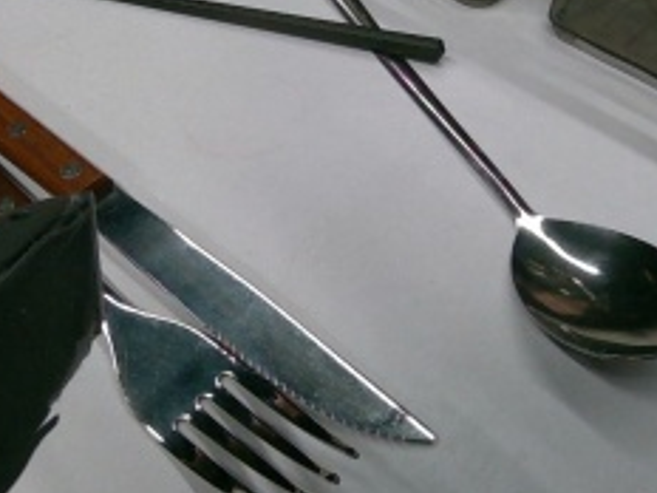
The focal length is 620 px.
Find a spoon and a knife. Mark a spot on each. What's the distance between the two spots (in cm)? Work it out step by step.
Spoon: at (604, 287), depth ≈ 14.0 cm
Knife: at (250, 324), depth ≈ 14.7 cm
Gap across the image ≈ 8.2 cm
Depth gap = 14.7 − 14.0 = 0.7 cm
Total distance = √(gap across the image² + depth gap²) = √(8.2² + 0.7²) = 8.2 cm
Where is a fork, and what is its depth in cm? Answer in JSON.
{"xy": [182, 378], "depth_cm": 13.8}
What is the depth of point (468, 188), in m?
0.174
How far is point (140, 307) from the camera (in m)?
0.152
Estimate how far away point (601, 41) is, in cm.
20.4
